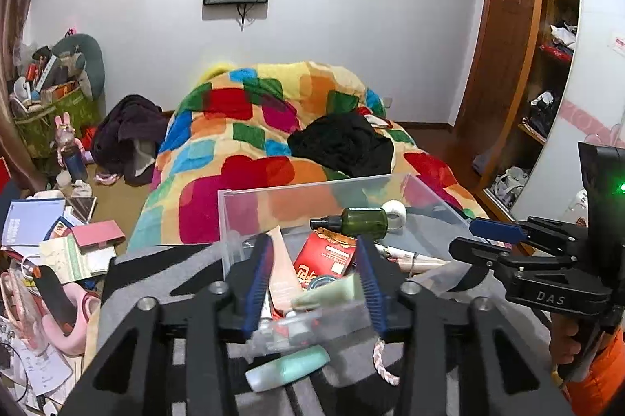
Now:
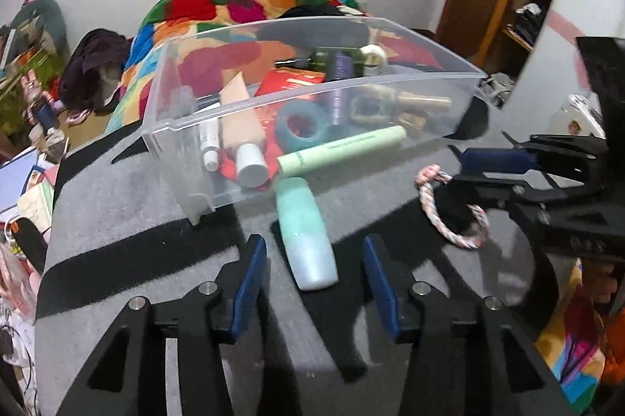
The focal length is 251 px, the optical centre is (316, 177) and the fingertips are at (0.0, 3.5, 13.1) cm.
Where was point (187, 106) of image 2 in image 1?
[236, 250]
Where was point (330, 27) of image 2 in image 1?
[359, 186]
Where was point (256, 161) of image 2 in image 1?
[305, 333]
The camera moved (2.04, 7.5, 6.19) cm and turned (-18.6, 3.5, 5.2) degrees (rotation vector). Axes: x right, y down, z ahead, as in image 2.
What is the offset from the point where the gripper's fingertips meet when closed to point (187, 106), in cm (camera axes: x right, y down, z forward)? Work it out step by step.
In image 1: (236, 250)
Lens distortion: too large to triangulate
Depth by eye ≈ 21.6 cm
Right of the camera ≈ -12.6 cm
Down from the camera ≈ -7.0 cm
Offset = (right, down, depth) − fingertips = (-12.6, -7.0, 21.6) − (0.0, 3.5, 13.1) = (-12.6, -10.5, 8.5) cm
If I closed now, would that point be between the fingertips? no
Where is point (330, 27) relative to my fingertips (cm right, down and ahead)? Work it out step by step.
In image 1: (359, 186)
Lens distortion: too large to triangulate
Depth by eye ≈ 24.6 cm
Right of the camera ≈ 1.6 cm
Down from the camera ≈ -16.8 cm
Offset = (right, down, depth) − fingertips = (1.6, -16.8, 24.6) − (0.0, 3.5, 13.1) = (1.6, -20.3, 11.5) cm
If I closed now, would that point be between the fingertips? no
